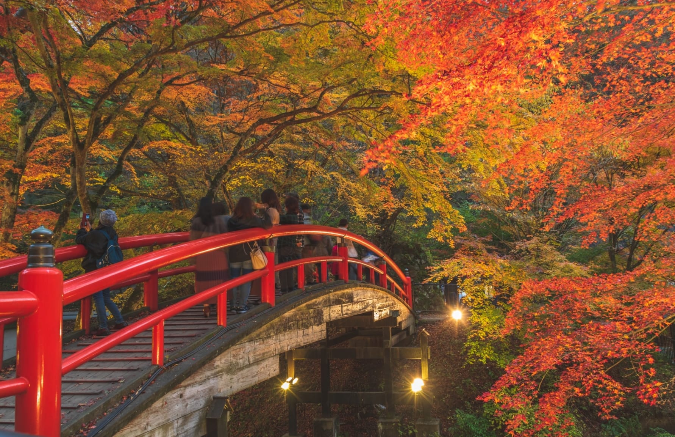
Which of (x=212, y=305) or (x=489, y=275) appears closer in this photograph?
(x=212, y=305)

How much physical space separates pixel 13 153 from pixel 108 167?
3114mm

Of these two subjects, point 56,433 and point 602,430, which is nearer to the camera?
point 56,433

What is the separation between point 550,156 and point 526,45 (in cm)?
349

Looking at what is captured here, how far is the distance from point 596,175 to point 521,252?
3226 mm

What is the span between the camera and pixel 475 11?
207 inches

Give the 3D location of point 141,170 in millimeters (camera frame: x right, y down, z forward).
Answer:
(-5647, -1372, 12266)

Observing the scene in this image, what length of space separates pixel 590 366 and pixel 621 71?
5.93m

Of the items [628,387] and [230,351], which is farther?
[628,387]

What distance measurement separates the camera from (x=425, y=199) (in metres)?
11.8

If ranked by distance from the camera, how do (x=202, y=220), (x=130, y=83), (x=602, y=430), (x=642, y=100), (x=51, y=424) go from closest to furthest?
(x=51, y=424) < (x=202, y=220) < (x=130, y=83) < (x=642, y=100) < (x=602, y=430)

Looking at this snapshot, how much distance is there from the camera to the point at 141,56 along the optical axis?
6.92 meters

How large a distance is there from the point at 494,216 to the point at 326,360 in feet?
34.4

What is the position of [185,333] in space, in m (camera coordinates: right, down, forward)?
(-1.56, 1.18, 4.37)

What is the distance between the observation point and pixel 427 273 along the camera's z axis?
18.9m

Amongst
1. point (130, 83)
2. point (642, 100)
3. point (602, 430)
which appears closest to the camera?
point (130, 83)

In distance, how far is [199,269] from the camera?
17.3 feet

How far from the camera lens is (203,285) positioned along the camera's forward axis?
527 centimetres

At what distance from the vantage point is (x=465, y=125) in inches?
277

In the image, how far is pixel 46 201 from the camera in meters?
16.5

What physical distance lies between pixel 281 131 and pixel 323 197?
5932mm

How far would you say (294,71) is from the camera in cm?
749

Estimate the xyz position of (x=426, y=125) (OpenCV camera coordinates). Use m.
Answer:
(1.75, -1.81, 8.33)
